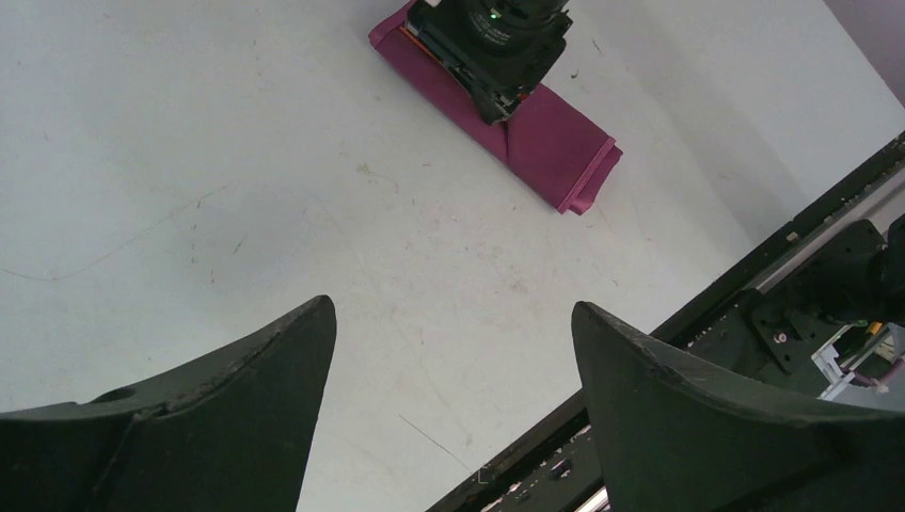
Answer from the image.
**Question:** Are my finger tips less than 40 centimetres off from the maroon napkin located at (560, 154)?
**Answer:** yes

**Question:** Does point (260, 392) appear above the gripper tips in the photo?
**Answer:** no

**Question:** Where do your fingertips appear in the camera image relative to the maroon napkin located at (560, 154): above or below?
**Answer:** below

